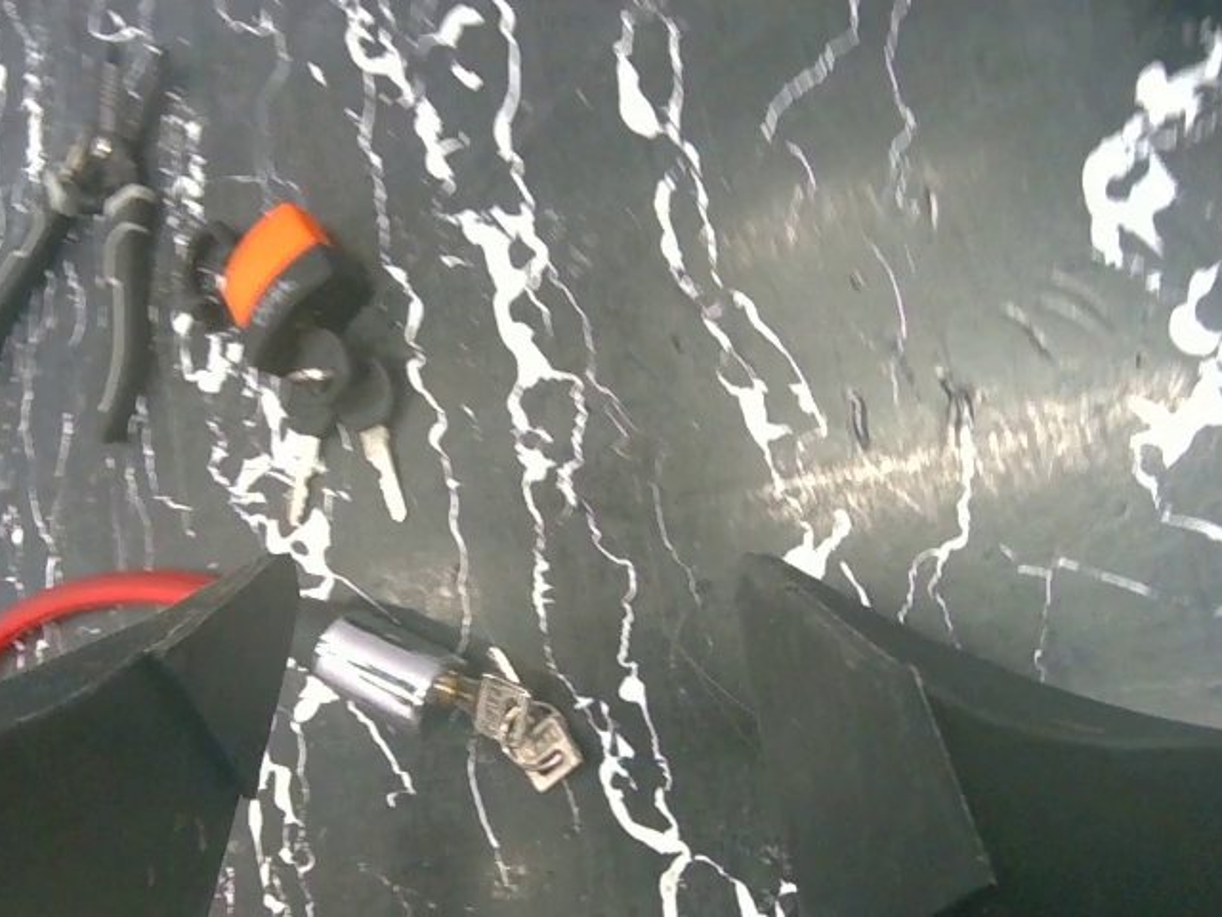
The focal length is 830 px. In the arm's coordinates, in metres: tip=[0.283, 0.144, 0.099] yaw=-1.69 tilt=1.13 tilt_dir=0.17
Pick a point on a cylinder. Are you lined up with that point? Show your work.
Cylinder: pixel (375, 663)
Spot straight below the gripper: (652, 579)
Offset right in the picture: about -0.074 m
Offset up in the picture: about -0.022 m
Picture right, in the arm's axes = (cos(yaw), sin(yaw)) = (cos(-1.69), sin(-1.69)) = (-0.119, -0.993)
Picture up, in the arm's axes = (-sin(yaw), cos(yaw)) = (0.993, -0.119)
Move = offset right * picture right + offset up * picture up = -0.074 * (-0.119, -0.993) + (-0.022) * (0.993, -0.119) = (-0.013, 0.076) m
New position = tip + move = (0.283, 0.144) + (-0.013, 0.076) = (0.270, 0.220) m
Distance to move = sqrt((-0.013)^2 + 0.076^2) = 0.077 m
Lined up (within 0.02 m)? 0.077 >= 0.02, so no
